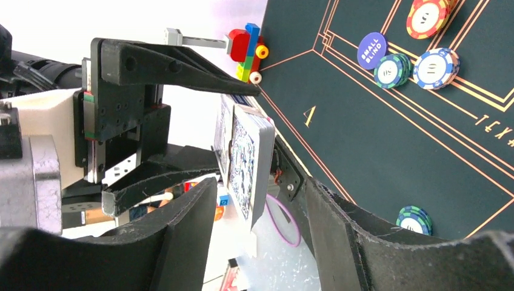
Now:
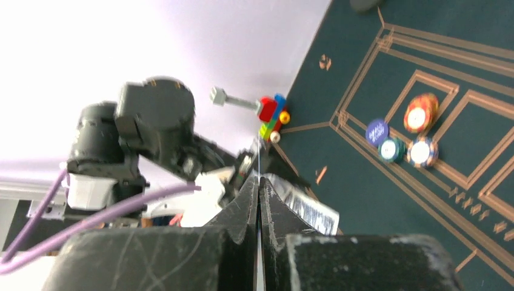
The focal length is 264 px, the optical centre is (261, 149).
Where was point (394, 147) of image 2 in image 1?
[395, 67]
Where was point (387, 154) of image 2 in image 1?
[386, 78]
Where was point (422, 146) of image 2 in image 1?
[434, 58]
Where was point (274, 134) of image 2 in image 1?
[254, 74]
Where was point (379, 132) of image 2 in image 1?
[374, 51]
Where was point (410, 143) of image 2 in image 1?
[417, 58]
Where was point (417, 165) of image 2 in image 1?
[429, 85]
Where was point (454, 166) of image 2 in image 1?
[483, 81]
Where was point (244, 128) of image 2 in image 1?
hidden
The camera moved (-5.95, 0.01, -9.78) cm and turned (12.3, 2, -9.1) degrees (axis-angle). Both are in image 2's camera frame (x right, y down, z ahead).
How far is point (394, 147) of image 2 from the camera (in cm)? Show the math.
In image 1: (395, 67)
Lens distortion: small
Without the rotation = (395, 67) rotated by (-12.3, -2, 9.1) degrees = (386, 147)
Disparity in x = 386 − 394 = -8 px, too small to triangulate
Estimated depth ≈ 42.9 cm
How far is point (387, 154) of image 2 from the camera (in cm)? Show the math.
In image 1: (386, 78)
Lens distortion: small
Without the rotation = (386, 78) rotated by (-12.3, -2, 9.1) degrees = (377, 156)
Disparity in x = 377 − 387 = -10 px
Pixels from centre = 377 − 261 = 116 px
Depth = (focal length × move right − pixels from centre × move ahead) ÷ disparity = (264 × (-5.95) − 116 × (-9.78)) ÷ (-10) = (-1570.8 − (-1134.48)) ÷ (-10) = -436.32 ÷ (-10) = 43.6 cm
